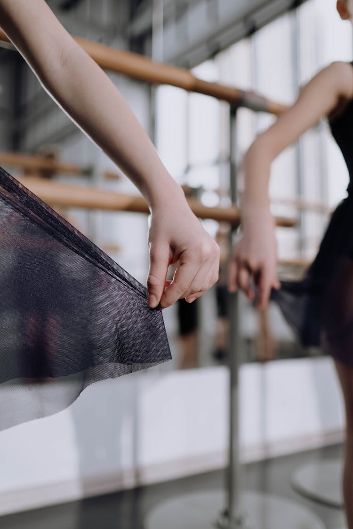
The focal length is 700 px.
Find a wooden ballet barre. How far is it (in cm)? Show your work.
Pixel: (123, 202)
Edge pixels: (17, 178), (294, 223)
Apparent size = √((294 − 17)² + (223 − 178)²) = 281 px
True size ≈ 59.4 cm
Distance from the camera = focal length × true size / apparent size = 700 × 59.4 / 281 = 148.0 cm
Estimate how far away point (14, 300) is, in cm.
98.9
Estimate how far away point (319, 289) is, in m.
1.498
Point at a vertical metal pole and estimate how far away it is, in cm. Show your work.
Pixel: (233, 351)
Edge pixels: (230, 526), (233, 110)
Apparent size = √((233 − 230)² + (526 − 110)²) = 416 px
True size ≈ 104.6 cm
Distance from the camera = focal length × true size / apparent size = 700 × 104.6 / 416 = 176.0 cm
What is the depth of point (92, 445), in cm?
186.7
